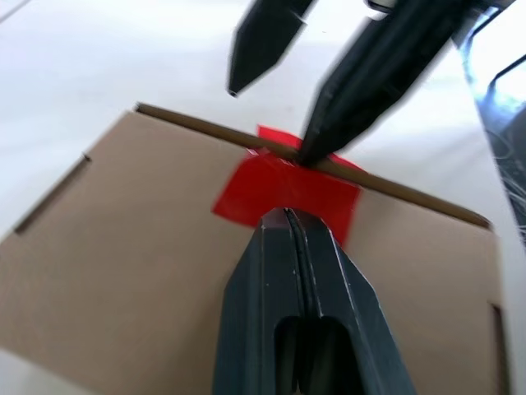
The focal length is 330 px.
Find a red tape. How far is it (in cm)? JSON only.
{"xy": [265, 183], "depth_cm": 11.3}
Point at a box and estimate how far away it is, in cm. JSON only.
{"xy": [117, 267], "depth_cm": 9.5}
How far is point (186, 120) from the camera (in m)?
0.14
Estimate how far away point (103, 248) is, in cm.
9.8
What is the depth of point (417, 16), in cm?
10.2
